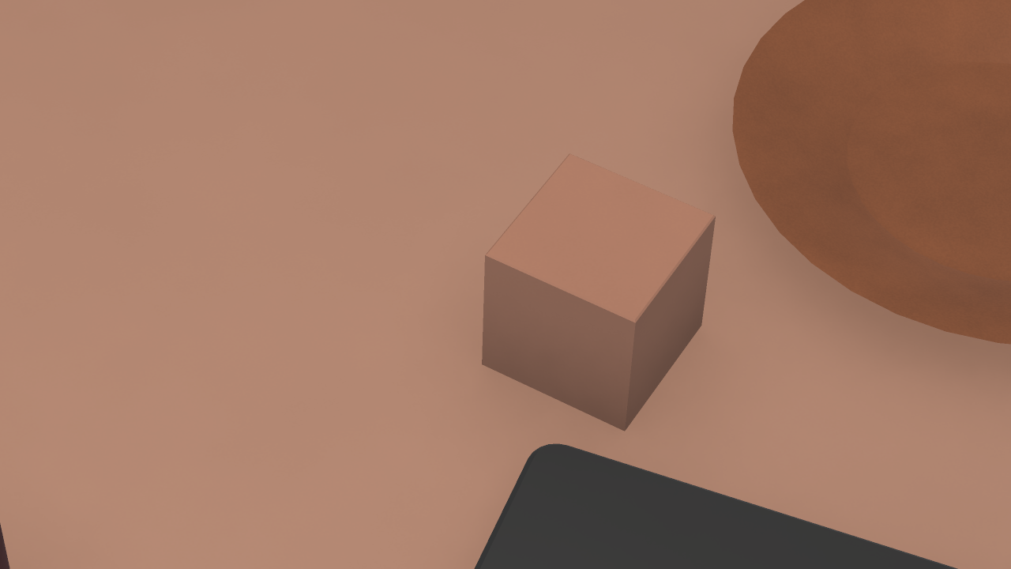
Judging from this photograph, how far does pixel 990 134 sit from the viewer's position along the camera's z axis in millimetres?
819

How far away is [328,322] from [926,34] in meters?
0.243

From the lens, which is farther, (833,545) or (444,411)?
(444,411)

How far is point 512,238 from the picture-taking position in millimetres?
716

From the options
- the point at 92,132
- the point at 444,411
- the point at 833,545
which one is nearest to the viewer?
the point at 833,545

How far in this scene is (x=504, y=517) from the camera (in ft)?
2.279

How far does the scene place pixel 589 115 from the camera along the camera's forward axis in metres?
0.826

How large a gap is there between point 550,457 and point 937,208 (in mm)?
173

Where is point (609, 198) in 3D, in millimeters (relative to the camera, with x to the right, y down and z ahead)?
(31, -26, 728)

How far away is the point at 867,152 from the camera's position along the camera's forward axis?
0.812 metres

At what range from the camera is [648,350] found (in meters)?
0.719

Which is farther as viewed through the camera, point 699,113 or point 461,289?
point 699,113

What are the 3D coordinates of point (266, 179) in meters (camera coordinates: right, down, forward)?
(-0.080, -0.035, 0.802)

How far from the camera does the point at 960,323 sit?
2.437ft

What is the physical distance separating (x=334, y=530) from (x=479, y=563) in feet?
0.157

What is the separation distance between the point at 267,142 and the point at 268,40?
0.052 m

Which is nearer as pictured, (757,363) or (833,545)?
(833,545)

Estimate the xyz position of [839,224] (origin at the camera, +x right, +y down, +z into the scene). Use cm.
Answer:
(10.8, -1.9, 77.9)

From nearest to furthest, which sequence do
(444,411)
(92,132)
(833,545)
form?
(833,545) < (444,411) < (92,132)

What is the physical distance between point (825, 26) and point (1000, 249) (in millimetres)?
108

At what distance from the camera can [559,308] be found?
0.710 metres

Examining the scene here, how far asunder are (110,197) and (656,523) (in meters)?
0.223

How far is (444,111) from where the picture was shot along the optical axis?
32.53 inches
